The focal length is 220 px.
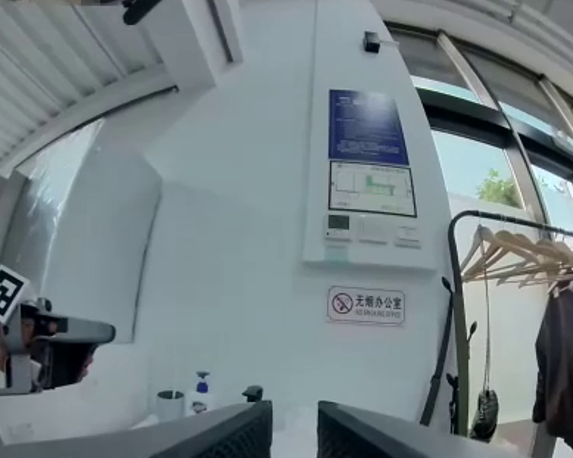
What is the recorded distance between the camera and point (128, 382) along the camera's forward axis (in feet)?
1.62

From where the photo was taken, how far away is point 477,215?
0.64 meters

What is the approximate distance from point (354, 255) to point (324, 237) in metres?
0.11

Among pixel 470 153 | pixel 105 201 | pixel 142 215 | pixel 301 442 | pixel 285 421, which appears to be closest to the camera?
pixel 301 442

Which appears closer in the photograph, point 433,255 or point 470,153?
point 433,255

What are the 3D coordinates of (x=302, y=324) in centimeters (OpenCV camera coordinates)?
(4.8, 28.6, 62.2)

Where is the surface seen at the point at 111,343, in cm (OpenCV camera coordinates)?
(-55.2, 31.6, 52.2)

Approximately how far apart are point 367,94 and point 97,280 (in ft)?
4.21

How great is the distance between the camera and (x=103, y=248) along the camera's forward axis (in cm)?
59.4

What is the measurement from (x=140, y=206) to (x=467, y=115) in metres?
1.98

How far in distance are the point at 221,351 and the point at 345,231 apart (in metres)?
0.54

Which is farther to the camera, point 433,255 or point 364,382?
point 433,255

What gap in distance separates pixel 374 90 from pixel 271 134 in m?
0.55

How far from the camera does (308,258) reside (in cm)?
66.8

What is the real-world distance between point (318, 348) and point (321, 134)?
0.79 meters

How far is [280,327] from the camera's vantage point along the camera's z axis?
625 mm

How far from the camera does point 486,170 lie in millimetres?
1240

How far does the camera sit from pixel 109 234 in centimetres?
62.4

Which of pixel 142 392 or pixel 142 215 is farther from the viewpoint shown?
pixel 142 215

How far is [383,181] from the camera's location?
76.1cm

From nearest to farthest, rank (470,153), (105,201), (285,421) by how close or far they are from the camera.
(285,421) → (105,201) → (470,153)

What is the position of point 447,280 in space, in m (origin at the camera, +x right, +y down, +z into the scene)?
(0.480, 0.130, 0.560)

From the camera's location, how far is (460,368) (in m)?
0.40
